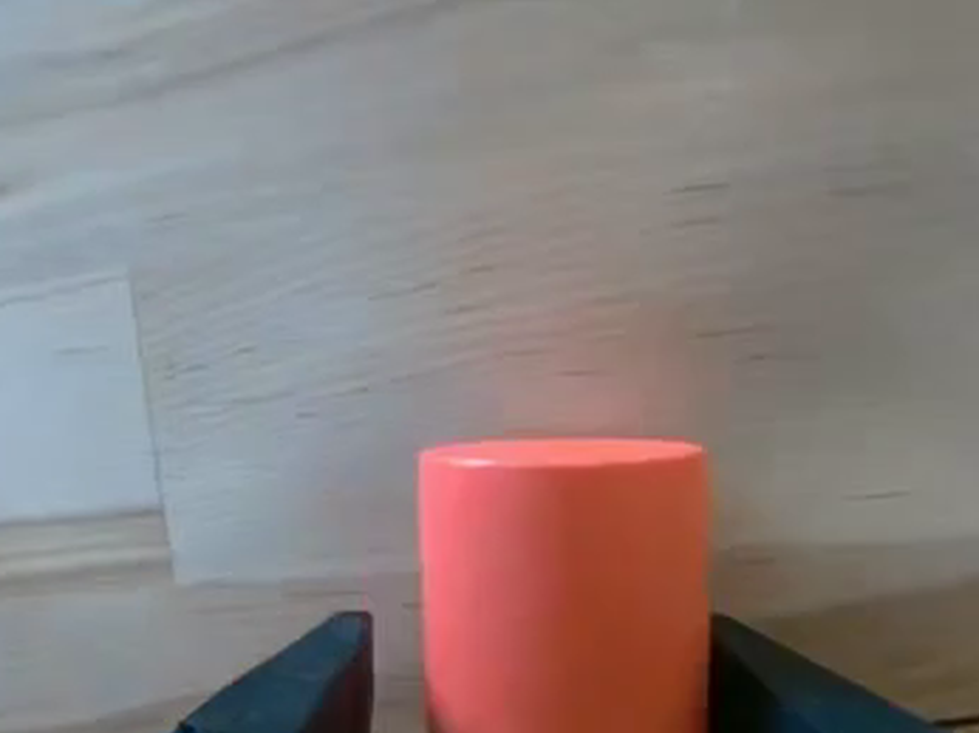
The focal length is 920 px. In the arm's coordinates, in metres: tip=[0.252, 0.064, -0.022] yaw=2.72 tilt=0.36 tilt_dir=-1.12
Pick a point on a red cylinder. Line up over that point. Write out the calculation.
Red cylinder: pixel (561, 519)
Spot straight below the gripper: (549, 659)
Gap right in the image ~ 0.007 m
Gap up in the image ~ 0.022 m
Image right, in the arm's axes = (cos(yaw), sin(yaw)) = (cos(2.72), sin(2.72)) = (-0.912, 0.409)
Image up, in the arm's axes = (-sin(yaw), cos(yaw)) = (-0.409, -0.912)
Move = gap right * image right + gap up * image up = 0.007 * (-0.912, 0.409) + 0.022 * (-0.409, -0.912) = (-0.015, -0.017) m
New position = tip + move = (0.252, 0.064) + (-0.015, -0.017) = (0.237, 0.047) m
Distance to move = sqrt((-0.015)**2 + (-0.017)**2) = 0.023 m
Lined up before the move (within 0.02 m)? 0.023 >= 0.02, so no
